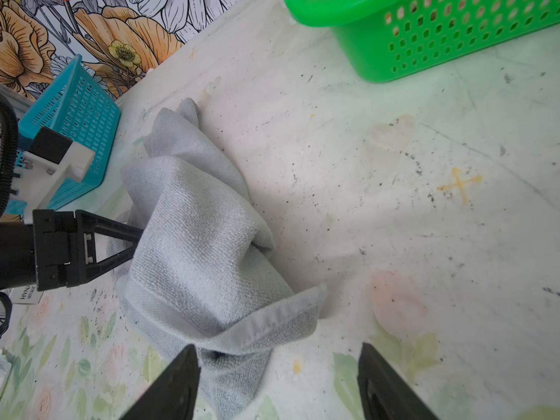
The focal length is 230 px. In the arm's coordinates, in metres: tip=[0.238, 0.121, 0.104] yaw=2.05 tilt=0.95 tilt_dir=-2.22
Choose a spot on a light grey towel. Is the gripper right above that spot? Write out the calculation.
Light grey towel: at (203, 292)
Going straight down, the gripper lands at: (343, 339)
Offset right in the image ≈ -0.072 m
Offset up in the image ≈ 0.030 m
Image right, in the arm's axes = (cos(yaw), sin(yaw)) = (cos(2.05), sin(2.05)) = (-0.461, 0.887)
Image up, in the arm's axes = (-sin(yaw), cos(yaw)) = (-0.887, -0.461)
Move = offset right × image right + offset up × image up = -0.072 × (-0.461, 0.887) + 0.030 × (-0.887, -0.461) = (0.007, -0.078) m
Target = tip + move = (0.238, 0.121) + (0.007, -0.078) = (0.245, 0.043) m
Length of the move = √(0.007² + (-0.078)²) = 0.078 m
Lined up (within 0.02 m)? 0.078 ≥ 0.02, so no
